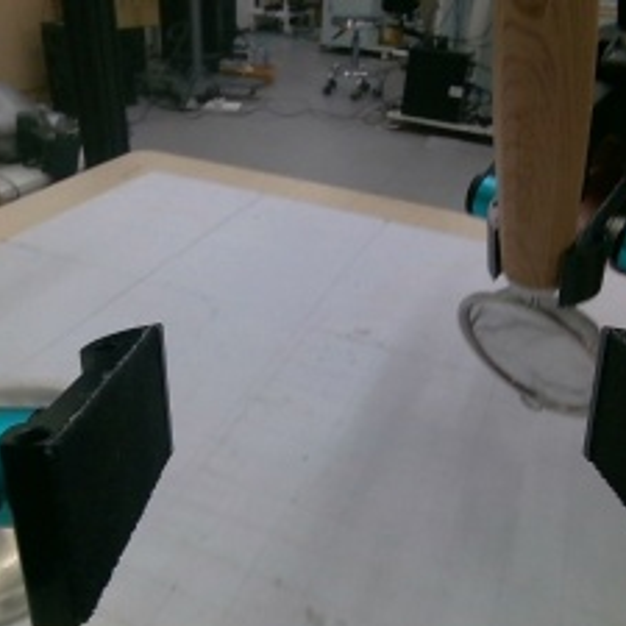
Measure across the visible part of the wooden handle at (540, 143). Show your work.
Actual size ≈ 2.1 cm
Edge pixels: (496, 142), (585, 145)
Size in pixels = √((585 − 496)² + (145 − 142)²) = 89 px
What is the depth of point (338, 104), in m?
3.60
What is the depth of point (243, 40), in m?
4.19
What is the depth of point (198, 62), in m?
3.40
